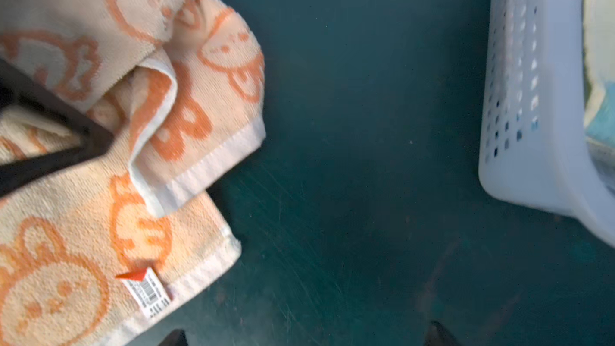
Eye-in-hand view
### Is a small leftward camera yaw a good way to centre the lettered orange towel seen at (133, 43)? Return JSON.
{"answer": "yes"}

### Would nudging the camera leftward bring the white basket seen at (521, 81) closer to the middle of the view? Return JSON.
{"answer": "no"}

